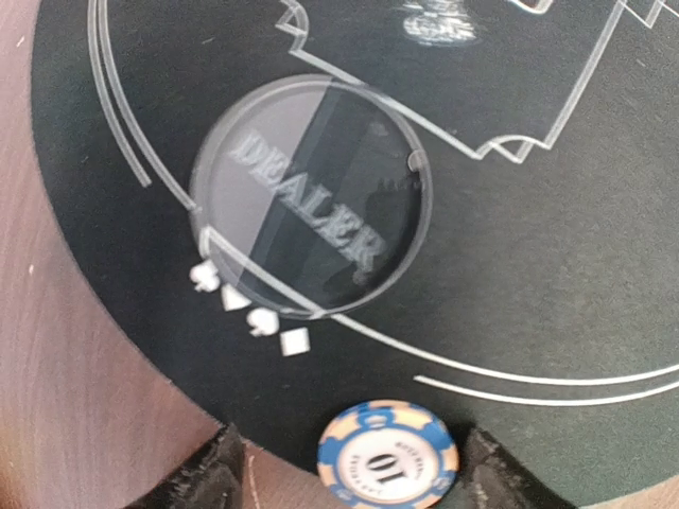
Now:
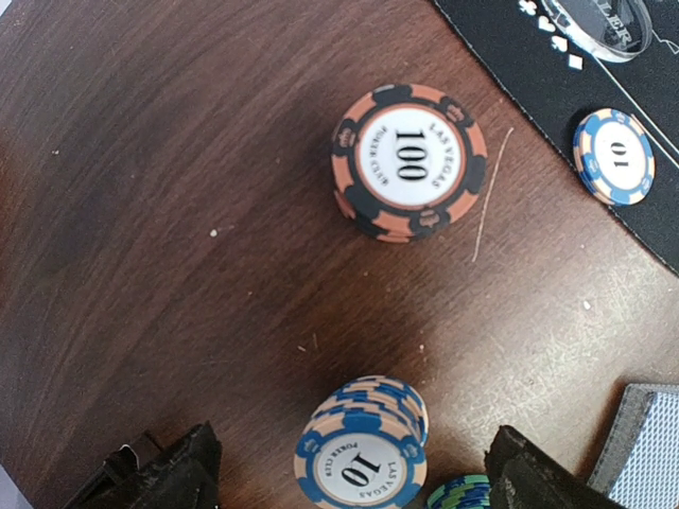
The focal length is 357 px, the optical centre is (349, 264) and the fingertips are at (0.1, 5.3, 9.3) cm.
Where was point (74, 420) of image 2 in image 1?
out of view
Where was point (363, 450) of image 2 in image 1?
out of view
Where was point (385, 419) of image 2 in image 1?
out of view
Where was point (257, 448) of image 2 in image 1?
out of view
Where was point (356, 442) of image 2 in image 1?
out of view
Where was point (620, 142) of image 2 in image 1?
[382, 453]
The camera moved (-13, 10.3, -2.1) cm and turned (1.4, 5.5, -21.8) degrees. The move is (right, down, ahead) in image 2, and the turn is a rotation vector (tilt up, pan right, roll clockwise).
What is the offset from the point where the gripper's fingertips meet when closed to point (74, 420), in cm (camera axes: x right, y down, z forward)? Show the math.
In image 1: out of view, so can't triangulate
Estimated depth: about 14.3 cm
Right of the camera: about -15.0 cm
Down from the camera: about 8.5 cm
From the fingertips = (right, down, depth) - fingertips = (-15.0, 8.5, 14.3) - (0.1, 5.3, 9.3) = (-15.1, 3.2, 5.0) cm
Between the fingers? no
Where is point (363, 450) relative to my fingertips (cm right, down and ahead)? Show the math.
In image 1: out of view, so can't triangulate
Estimated depth: about 9.3 cm
Right of the camera: about 0.4 cm
Down from the camera: about 5.3 cm
From the fingertips = (right, down, depth) - fingertips = (0.4, 5.3, 9.3) - (0.1, 5.3, 9.3) = (0.3, 0.0, 0.0) cm
Between the fingers? yes
